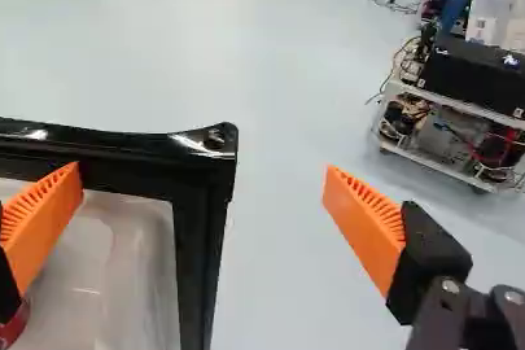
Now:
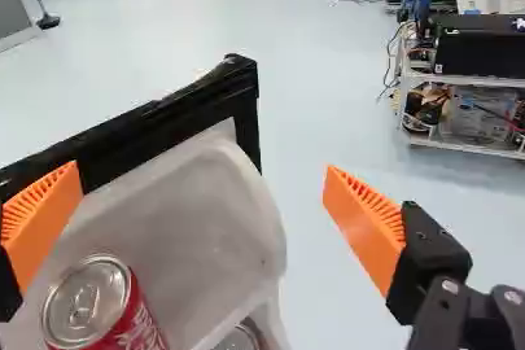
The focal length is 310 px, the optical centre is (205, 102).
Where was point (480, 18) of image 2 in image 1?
[479, 48]
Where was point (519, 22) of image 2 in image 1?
[507, 58]
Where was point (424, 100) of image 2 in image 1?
[404, 111]
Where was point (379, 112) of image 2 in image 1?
[364, 113]
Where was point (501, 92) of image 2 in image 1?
[473, 120]
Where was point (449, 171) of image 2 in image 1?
[405, 179]
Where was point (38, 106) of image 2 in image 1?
[62, 32]
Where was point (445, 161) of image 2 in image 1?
[406, 170]
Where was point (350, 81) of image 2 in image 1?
[352, 81]
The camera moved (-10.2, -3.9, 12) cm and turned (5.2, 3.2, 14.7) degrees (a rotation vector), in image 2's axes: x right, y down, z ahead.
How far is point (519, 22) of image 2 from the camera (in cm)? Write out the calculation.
In image 1: (507, 58)
Lens distortion: too large to triangulate
Estimated depth ≈ 91.5 cm
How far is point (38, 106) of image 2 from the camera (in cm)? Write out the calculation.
In image 1: (62, 32)
Lens distortion: small
With the camera's turn undone = (62, 32) rotated by (-5.2, -3.2, -14.7) degrees = (32, 100)
Shift in x = 32 − 38 = -6 px, too small to triangulate
Estimated depth ≈ 211.0 cm
